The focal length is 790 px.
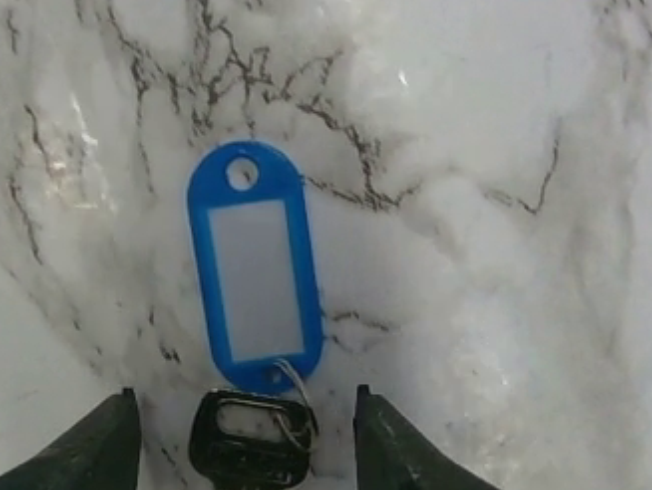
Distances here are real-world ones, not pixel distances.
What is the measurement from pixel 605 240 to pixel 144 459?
0.330 feet

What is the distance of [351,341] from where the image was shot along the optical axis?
0.154m

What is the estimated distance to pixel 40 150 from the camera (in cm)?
14.8

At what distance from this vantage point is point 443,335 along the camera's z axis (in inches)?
6.06

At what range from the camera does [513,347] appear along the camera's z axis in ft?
0.506

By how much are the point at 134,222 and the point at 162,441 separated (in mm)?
45

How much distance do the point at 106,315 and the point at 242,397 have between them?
3.1 cm

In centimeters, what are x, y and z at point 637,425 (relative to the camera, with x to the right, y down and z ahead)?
(6.2, 3.6, 15.7)

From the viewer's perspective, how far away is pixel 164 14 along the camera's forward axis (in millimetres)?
146

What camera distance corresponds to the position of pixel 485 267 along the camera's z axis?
0.500 ft

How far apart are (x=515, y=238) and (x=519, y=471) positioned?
0.155 ft

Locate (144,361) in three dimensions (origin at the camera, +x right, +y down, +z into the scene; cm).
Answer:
(-3.6, 2.3, 15.3)

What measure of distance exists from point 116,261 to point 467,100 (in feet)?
0.240

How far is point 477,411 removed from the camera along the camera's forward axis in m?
0.156

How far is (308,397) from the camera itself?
6.09 inches

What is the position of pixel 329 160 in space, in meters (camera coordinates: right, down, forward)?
(0.001, -0.016, 0.150)

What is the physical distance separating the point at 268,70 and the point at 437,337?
0.198 ft

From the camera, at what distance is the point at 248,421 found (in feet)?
0.508
